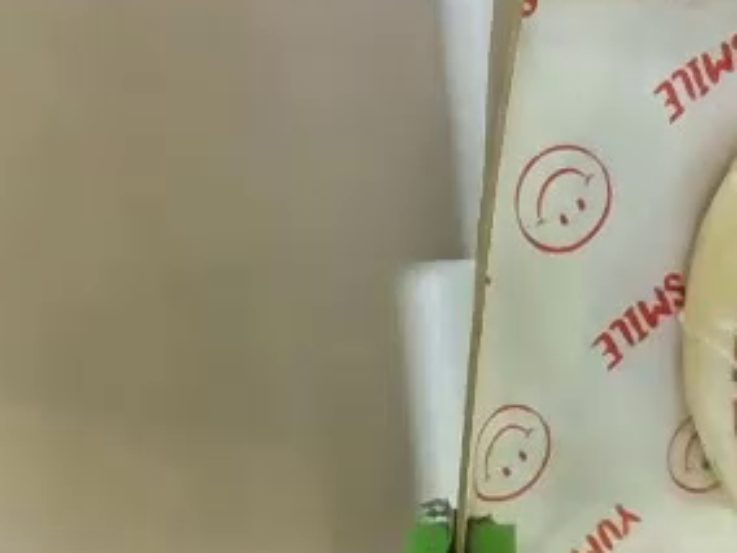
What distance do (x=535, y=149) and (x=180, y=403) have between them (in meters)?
0.146

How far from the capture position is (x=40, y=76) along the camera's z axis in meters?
0.234

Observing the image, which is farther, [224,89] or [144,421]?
[144,421]

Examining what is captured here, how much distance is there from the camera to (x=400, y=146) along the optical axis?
22.8 cm

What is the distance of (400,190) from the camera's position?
0.230m

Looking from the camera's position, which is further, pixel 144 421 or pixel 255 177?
pixel 144 421

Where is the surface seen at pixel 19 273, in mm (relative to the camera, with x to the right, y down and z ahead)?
(-97, -1, 250)

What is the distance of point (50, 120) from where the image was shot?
0.778ft

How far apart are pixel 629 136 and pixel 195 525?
0.587 ft

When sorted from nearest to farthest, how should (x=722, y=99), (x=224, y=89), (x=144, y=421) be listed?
1. (x=722, y=99)
2. (x=224, y=89)
3. (x=144, y=421)

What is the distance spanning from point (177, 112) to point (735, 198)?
14.5 cm

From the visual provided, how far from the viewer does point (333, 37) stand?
222 millimetres

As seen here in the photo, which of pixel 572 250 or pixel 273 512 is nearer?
pixel 572 250

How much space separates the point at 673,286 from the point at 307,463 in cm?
13.3

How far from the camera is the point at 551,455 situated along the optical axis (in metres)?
0.159

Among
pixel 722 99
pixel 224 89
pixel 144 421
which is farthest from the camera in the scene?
pixel 144 421

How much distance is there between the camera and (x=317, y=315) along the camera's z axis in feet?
0.794

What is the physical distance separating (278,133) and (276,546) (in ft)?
0.386

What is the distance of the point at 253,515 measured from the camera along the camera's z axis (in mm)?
261

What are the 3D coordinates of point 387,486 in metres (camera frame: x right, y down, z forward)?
(0.005, 0.057, 0.253)

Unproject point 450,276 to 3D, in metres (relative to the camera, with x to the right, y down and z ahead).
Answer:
(0.018, 0.000, 0.208)

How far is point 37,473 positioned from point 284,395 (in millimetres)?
84

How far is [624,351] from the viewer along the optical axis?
0.506 ft
